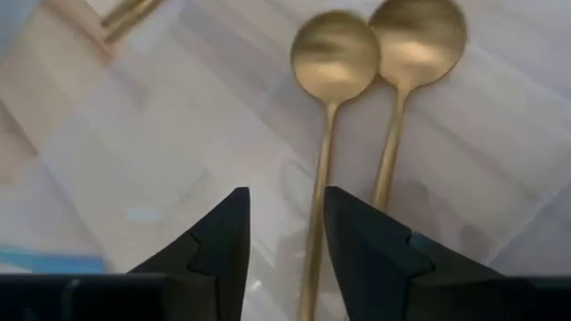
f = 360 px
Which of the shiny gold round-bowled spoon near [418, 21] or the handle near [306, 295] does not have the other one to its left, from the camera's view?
The handle.
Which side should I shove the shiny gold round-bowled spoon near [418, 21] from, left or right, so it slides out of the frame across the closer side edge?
Left.
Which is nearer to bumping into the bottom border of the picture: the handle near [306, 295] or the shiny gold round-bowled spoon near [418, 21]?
The handle.
